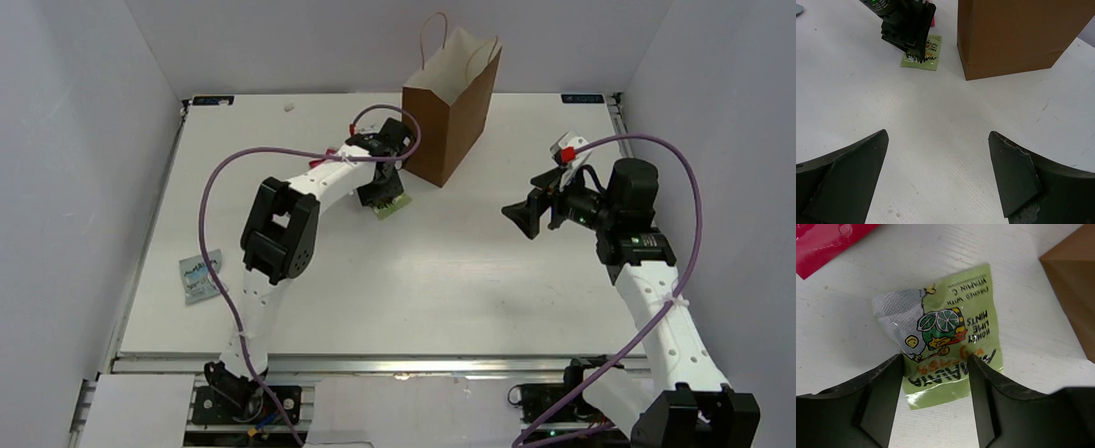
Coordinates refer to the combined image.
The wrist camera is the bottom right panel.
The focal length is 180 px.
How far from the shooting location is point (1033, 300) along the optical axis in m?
0.140

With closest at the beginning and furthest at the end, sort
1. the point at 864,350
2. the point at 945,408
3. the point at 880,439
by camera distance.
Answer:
the point at 880,439 < the point at 864,350 < the point at 945,408

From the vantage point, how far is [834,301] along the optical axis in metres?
0.129

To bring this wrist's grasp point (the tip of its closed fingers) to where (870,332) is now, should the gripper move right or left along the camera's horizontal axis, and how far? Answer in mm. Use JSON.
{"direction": "left", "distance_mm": 49}

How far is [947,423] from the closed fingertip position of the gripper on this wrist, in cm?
8.1

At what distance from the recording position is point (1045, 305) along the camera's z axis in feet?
0.467

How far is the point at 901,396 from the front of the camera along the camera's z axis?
0.167 metres

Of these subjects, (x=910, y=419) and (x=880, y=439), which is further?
(x=910, y=419)

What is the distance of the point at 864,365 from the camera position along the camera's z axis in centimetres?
15.1

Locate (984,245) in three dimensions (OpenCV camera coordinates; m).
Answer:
(0.029, -0.062, 0.122)

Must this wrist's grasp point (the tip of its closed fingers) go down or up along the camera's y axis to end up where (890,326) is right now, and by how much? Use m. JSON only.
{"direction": "up", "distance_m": 0.024}

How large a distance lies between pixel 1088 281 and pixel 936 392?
0.126 m

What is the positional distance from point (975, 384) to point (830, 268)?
12.1 centimetres

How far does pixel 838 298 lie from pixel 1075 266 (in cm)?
14.9

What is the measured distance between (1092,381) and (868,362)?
0.212 meters

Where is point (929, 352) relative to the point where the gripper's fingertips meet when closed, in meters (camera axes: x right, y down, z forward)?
(-0.004, -0.006, -0.016)

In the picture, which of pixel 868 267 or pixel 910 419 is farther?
pixel 910 419

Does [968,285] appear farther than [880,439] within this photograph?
Yes

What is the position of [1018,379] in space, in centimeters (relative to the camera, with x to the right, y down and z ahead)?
(7.1, 3.9, 17.0)

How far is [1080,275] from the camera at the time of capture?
10.0 cm

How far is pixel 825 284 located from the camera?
0.124 metres

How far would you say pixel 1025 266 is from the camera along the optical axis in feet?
0.424

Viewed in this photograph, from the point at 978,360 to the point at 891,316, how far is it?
65mm

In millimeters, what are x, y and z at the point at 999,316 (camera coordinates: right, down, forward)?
(45, -17, 143)

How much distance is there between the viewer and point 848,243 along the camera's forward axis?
0.112m

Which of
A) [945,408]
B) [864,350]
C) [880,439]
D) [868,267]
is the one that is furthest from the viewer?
[945,408]

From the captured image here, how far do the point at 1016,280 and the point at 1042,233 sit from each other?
33 mm
